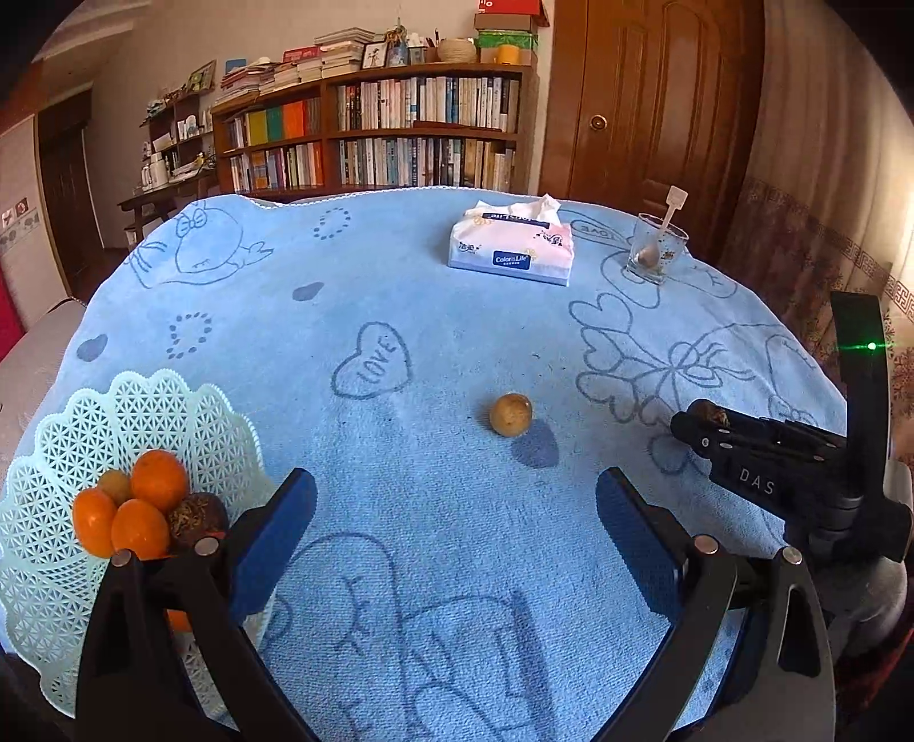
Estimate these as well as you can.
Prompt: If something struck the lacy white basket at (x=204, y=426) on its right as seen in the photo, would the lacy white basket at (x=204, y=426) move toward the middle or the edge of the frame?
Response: the edge

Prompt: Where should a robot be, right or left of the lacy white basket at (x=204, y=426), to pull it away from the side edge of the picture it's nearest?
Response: right

